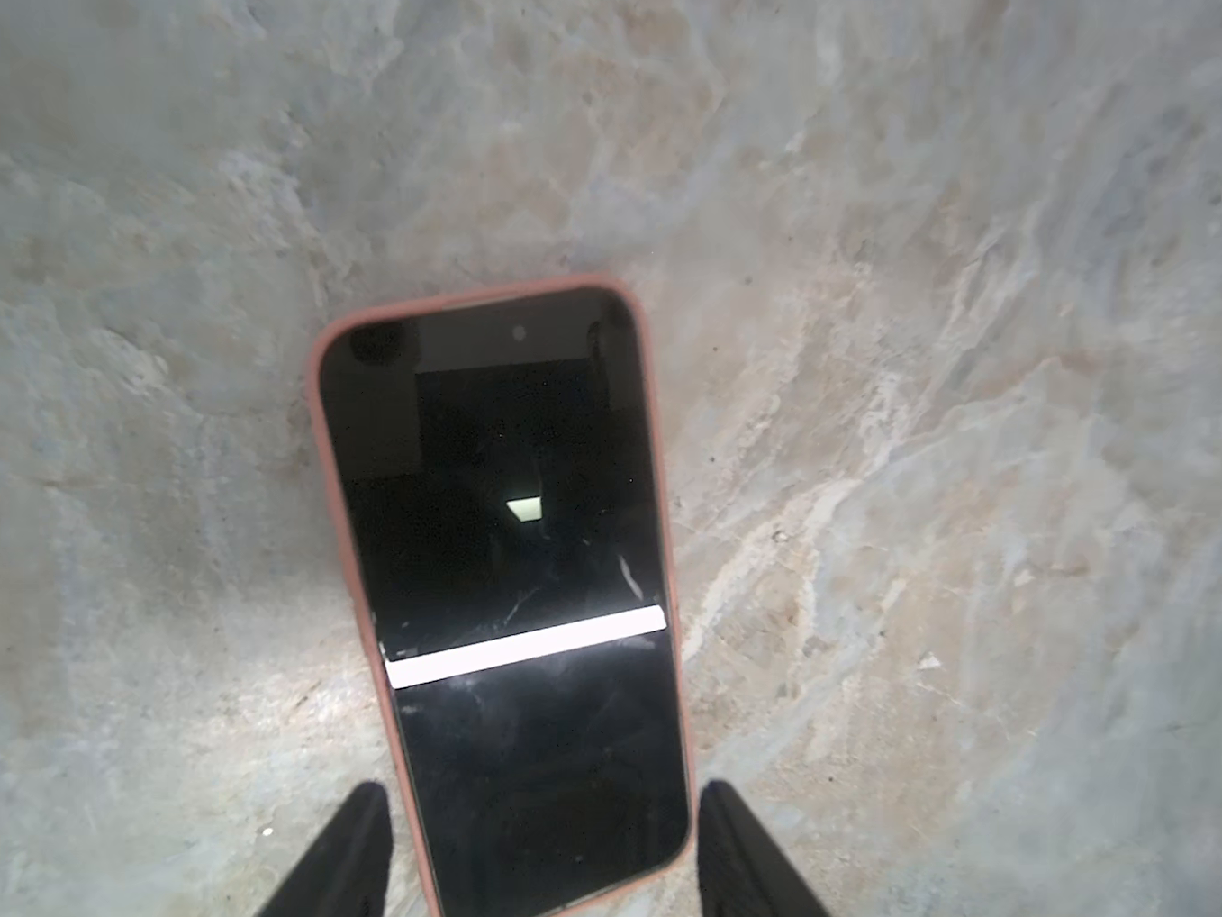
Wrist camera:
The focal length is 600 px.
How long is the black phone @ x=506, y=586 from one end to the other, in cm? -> 14.9 centimetres
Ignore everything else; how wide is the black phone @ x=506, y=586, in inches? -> 2.9 inches
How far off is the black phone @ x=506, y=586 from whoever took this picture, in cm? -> 14.0 centimetres
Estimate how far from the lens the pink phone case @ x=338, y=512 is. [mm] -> 127 millimetres
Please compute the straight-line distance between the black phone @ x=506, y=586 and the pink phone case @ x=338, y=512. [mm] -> 41 millimetres
